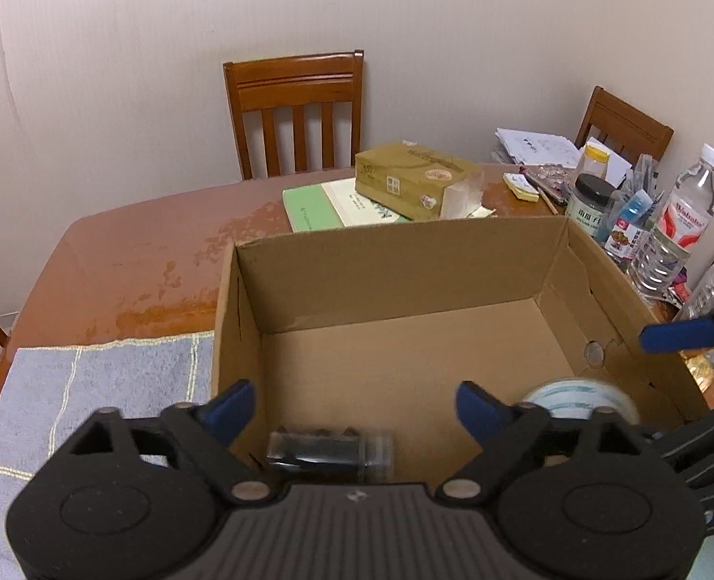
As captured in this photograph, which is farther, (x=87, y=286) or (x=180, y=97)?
(x=180, y=97)

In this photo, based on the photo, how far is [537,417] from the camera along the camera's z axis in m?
0.09

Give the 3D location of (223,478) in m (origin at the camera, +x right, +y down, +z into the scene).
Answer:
(-0.027, 0.038, 0.061)

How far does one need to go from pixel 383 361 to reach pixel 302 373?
67 mm

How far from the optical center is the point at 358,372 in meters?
0.28

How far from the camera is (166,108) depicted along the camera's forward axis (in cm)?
83.0

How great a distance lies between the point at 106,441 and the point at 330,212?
0.37 m

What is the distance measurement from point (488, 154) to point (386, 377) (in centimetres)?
113.7

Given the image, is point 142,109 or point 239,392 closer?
point 239,392

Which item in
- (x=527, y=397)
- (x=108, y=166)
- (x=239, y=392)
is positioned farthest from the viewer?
(x=108, y=166)

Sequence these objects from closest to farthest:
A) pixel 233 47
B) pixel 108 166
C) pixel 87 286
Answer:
pixel 87 286 → pixel 233 47 → pixel 108 166

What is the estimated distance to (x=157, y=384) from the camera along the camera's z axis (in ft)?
0.88

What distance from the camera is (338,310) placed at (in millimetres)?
303

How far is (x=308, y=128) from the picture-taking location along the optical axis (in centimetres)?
95.8

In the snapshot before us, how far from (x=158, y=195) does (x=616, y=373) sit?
121.8 centimetres

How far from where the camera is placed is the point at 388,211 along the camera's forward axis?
1.376 feet

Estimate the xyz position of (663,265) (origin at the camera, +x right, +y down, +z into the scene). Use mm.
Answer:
(349, -32, 296)

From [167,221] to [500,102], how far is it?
108.1cm

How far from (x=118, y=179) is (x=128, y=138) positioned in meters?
0.15

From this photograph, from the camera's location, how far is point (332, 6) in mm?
741

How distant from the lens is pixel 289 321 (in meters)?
0.30

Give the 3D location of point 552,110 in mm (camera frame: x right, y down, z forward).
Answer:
(713, -663, 1049)

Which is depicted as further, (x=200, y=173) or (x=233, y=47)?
(x=200, y=173)
